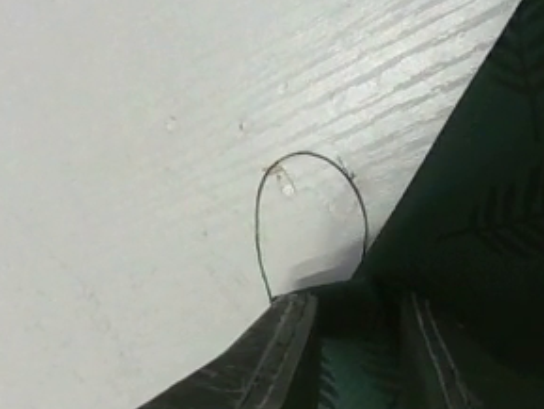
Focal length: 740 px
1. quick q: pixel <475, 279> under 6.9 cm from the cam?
No
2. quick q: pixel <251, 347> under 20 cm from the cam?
Yes
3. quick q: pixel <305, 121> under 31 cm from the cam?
Yes
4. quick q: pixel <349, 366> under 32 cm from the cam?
Yes
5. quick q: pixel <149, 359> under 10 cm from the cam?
No
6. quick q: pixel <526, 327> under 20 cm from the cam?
Yes
